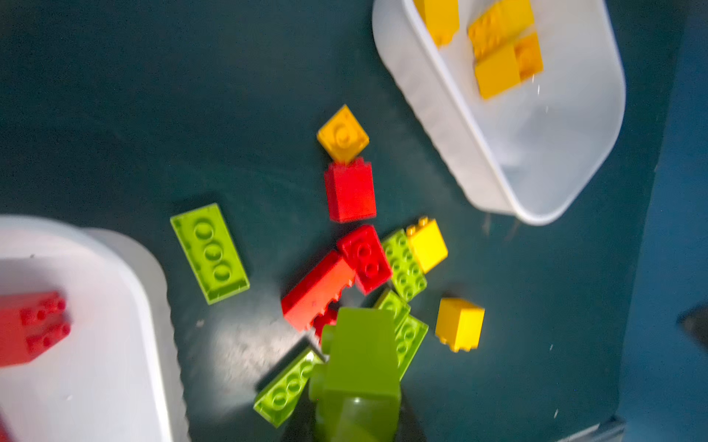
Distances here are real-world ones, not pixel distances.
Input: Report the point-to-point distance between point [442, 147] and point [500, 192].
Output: 6.2 cm.
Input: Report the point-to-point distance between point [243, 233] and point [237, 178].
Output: 4.1 cm.
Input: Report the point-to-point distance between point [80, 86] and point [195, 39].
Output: 7.6 cm.
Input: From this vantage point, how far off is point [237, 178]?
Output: 19.3 cm.
